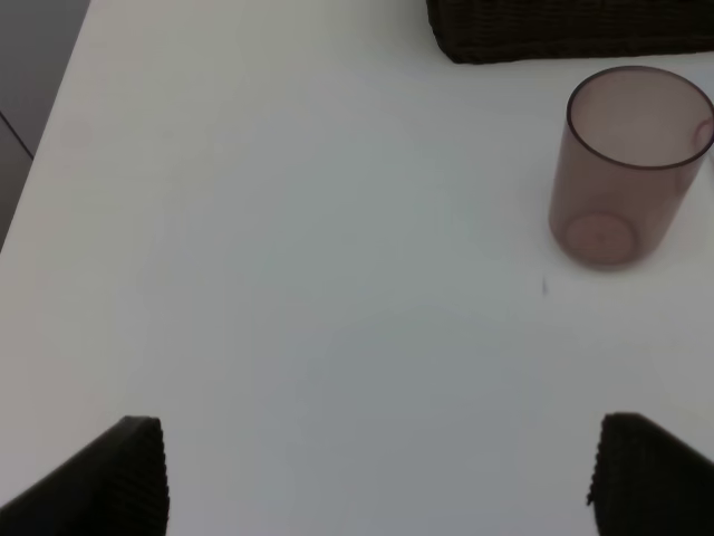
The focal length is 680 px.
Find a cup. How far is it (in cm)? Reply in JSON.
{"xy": [626, 166], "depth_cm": 31.5}
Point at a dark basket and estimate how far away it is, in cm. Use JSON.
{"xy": [558, 34], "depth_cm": 47.0}
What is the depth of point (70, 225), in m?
0.439
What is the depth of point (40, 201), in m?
0.452
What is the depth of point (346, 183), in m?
0.441
